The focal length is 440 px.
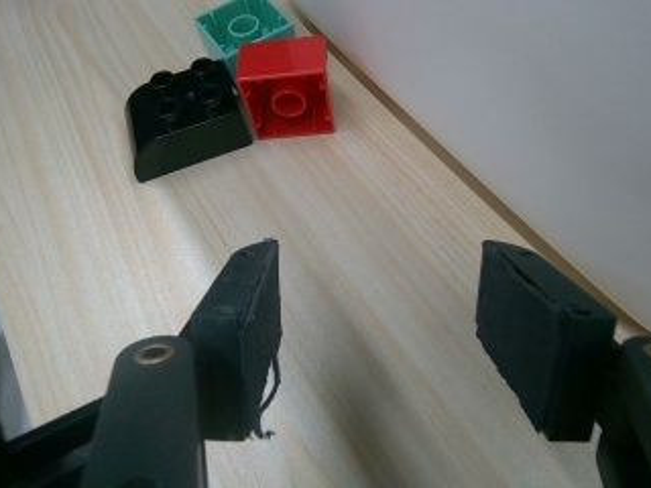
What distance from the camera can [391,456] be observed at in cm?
12.2

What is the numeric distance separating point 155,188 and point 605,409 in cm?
16.3

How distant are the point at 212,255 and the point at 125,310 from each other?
0.113 ft

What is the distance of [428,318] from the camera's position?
139 millimetres

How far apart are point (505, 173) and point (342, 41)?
89 mm

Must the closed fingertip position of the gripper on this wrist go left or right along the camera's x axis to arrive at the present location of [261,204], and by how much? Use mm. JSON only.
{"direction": "left", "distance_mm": 37}

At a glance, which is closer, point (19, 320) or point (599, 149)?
point (599, 149)

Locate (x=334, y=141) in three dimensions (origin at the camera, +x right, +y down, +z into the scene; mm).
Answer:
(4, -41, 177)

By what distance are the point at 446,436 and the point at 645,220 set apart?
76mm

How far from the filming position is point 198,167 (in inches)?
7.02

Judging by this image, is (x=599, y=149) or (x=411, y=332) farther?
(x=411, y=332)

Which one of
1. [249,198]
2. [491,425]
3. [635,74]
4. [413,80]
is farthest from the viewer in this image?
[249,198]

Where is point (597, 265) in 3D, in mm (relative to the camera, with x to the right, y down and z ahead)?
(76, 6, 121)

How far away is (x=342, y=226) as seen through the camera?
158 millimetres

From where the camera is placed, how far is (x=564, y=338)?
6.3 cm

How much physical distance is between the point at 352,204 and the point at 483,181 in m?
0.046

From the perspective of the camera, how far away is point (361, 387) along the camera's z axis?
0.132 m

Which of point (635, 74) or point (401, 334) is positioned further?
point (401, 334)

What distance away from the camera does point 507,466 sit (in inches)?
4.64

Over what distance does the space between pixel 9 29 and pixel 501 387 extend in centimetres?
28.7

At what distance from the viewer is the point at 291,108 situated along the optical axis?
0.557 feet

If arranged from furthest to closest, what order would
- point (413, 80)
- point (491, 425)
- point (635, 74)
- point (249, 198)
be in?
1. point (249, 198)
2. point (413, 80)
3. point (491, 425)
4. point (635, 74)

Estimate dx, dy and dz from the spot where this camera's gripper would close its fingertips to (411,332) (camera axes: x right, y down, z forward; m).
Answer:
(0.014, 0.021, 0.026)

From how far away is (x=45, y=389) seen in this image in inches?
5.63

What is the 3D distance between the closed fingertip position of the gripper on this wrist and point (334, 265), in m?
0.041

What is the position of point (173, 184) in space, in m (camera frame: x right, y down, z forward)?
(-0.059, -0.024, 0.176)

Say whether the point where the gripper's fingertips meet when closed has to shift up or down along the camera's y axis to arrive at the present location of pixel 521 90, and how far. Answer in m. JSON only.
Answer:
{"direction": "up", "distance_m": 0.045}
